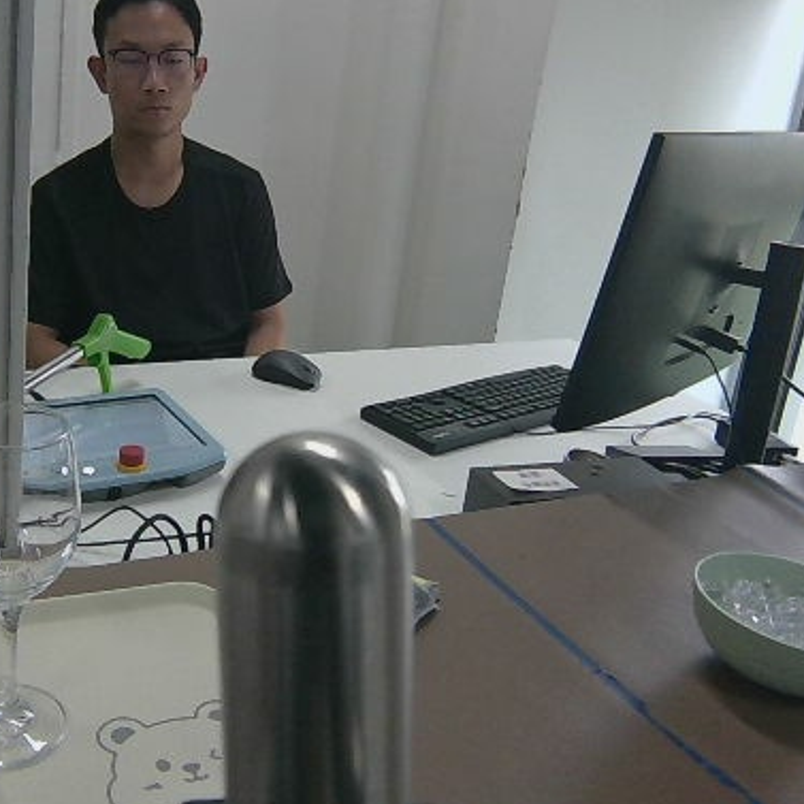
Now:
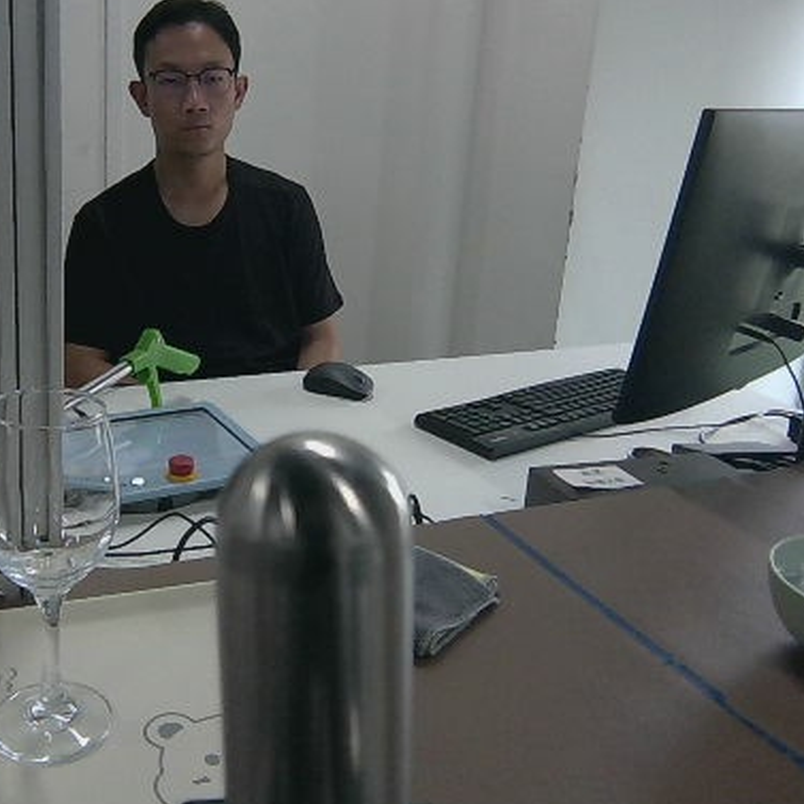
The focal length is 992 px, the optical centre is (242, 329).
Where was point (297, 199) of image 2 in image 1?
[251, 183]
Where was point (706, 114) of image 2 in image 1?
[657, 137]
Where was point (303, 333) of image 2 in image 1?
[252, 318]
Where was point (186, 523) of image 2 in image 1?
[138, 518]
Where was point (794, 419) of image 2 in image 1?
[721, 422]
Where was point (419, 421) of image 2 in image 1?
[364, 414]
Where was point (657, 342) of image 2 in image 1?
[599, 351]
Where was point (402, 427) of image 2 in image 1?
[348, 420]
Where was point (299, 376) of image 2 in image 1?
[248, 363]
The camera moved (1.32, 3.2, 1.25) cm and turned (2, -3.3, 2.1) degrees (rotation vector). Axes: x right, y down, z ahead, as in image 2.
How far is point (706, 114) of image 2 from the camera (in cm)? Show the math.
Same point in image 1: (657, 137)
Lens distortion: small
With the camera's turn undone = (657, 137) rotated by (-2, 3.3, -2.1) degrees = (716, 152)
Disparity in y = 152 - 114 = 38 px
Pixels from centre = 152 - 329 = -177 px
Depth = (focal length × move down - pixels from centre × move ahead) / disparity = (992 × 3.2 - (-177) × 1.25) / 38 = (3174.4 - (-221.25)) / 38 = 3395.65 / 38 = 89.4 cm
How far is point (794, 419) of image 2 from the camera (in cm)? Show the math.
Same point in image 1: (721, 422)
Lens distortion: small
With the camera's turn undone = (721, 422) rotated by (-2, 3.3, -2.1) degrees = (799, 441)
Disparity in y = 441 - 419 = 22 px
Pixels from centre = 441 - 329 = 112 px
Depth = (focal length × move down - pixels from centre × move ahead) / disparity = (992 × 3.2 - 112 × 1.25) / 22 = (3174.4 - 140) / 22 = 3034.4 / 22 = 137.9 cm
